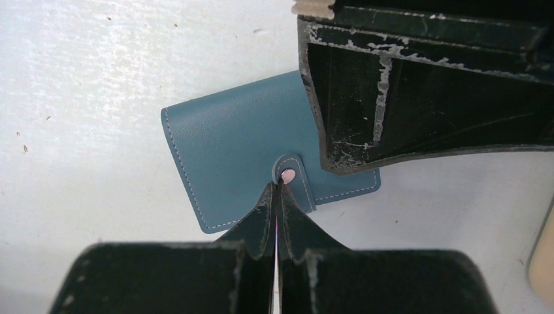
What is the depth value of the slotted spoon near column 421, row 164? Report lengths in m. No slotted spoon in view, so I can't say.
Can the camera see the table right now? yep
